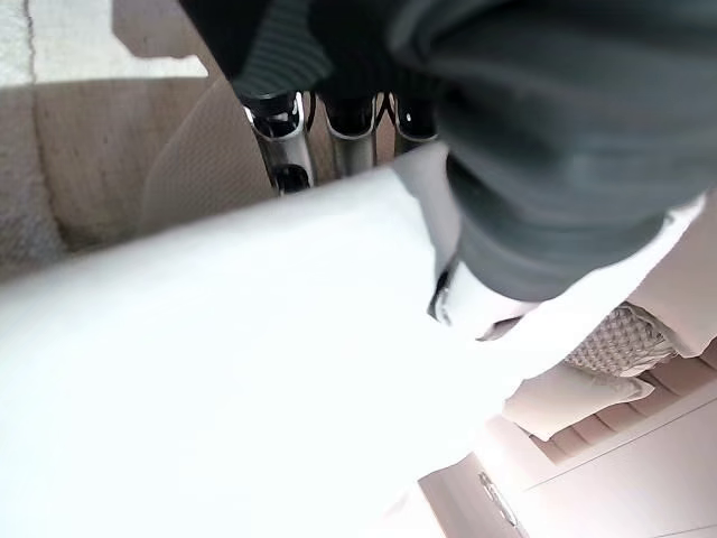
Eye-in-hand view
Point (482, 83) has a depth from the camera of 7.1 cm.
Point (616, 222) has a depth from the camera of 8.3 cm.
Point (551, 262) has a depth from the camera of 9.6 cm.
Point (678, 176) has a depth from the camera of 7.4 cm.
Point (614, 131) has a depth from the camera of 6.5 cm.
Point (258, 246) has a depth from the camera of 11.8 cm.
